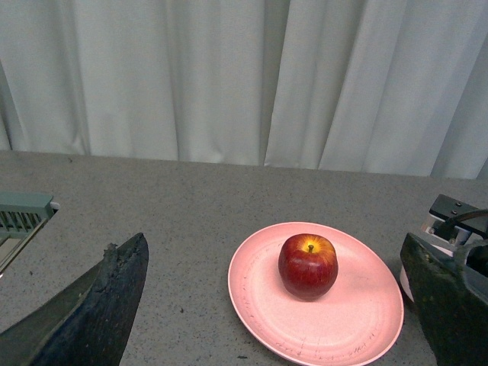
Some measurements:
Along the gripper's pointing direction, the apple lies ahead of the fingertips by 0.193 meters.
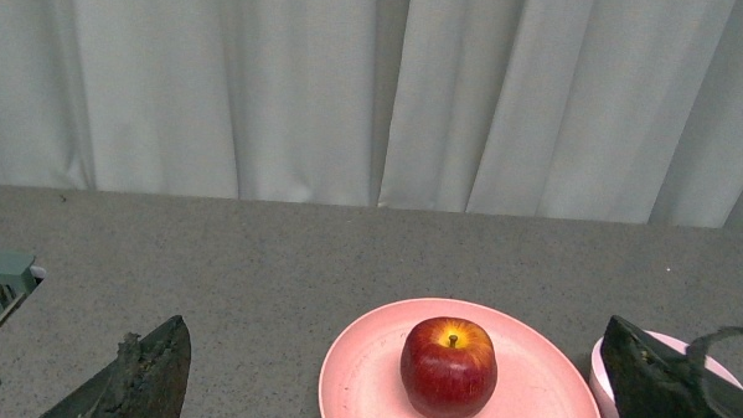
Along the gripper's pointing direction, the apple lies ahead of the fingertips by 0.193 meters.
